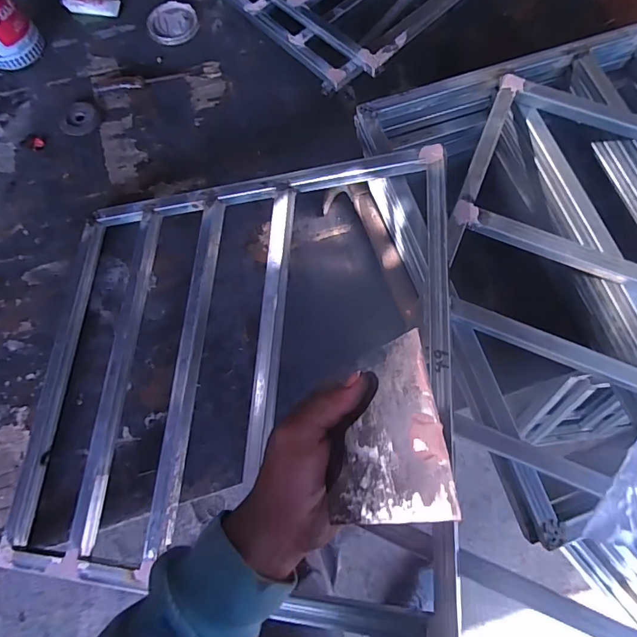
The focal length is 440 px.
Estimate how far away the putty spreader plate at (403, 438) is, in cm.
30.2
